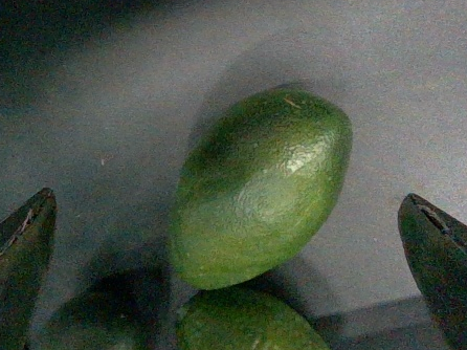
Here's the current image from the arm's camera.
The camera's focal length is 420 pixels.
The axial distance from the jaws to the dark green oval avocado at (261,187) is 2.7 cm.
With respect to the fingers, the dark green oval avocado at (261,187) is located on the right.
